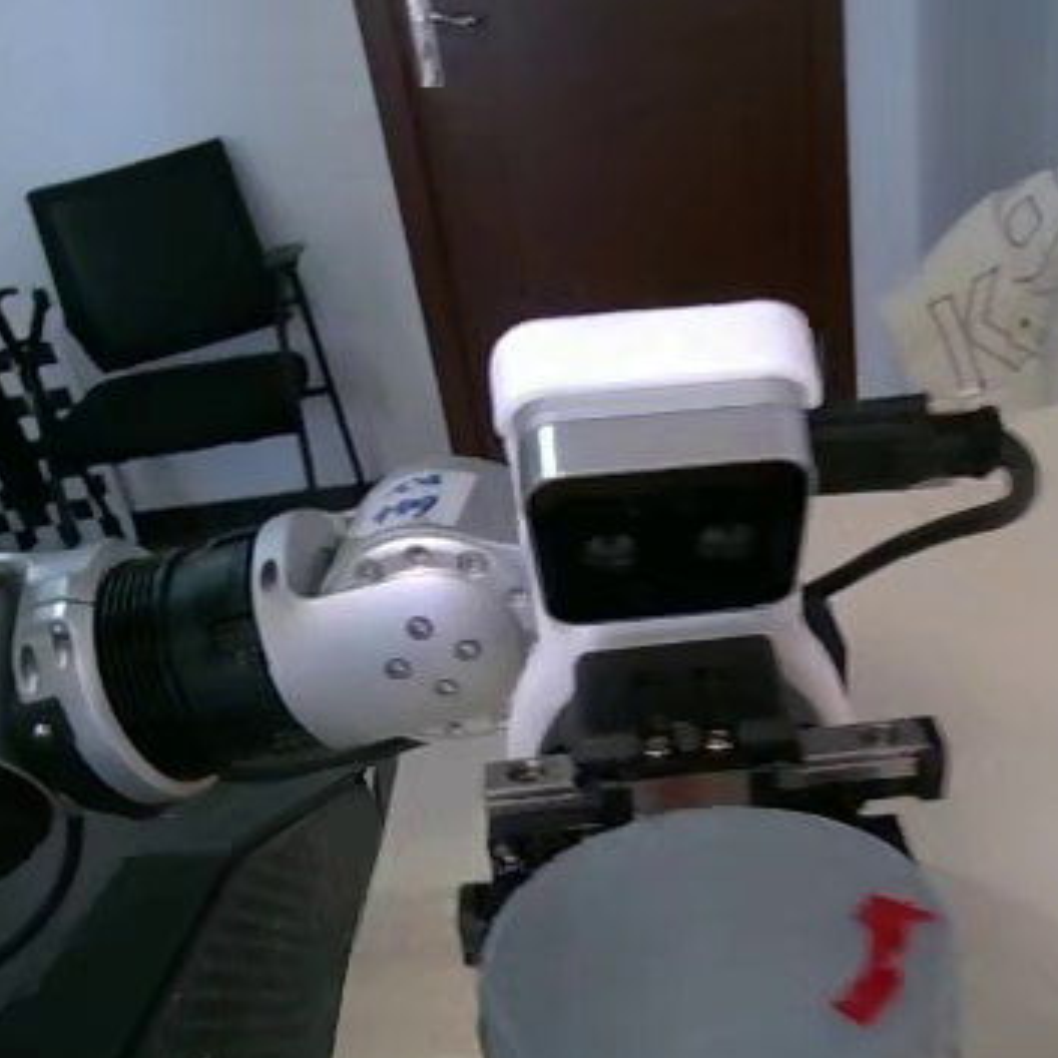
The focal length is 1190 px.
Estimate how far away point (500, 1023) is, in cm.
11.3
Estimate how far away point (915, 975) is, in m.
0.11
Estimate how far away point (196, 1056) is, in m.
0.07
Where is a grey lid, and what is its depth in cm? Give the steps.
Pixel: (668, 1041)
Opposite edges: (481, 1005), (949, 982)
Span in pixels = sqrt((949 - 481)**2 + (1005 - 982)**2) = 469 px
Physical span ~ 4.5 cm
Depth = focal length * physical span / span in pixels = 1190 * 4.5 / 469 = 11.4 cm
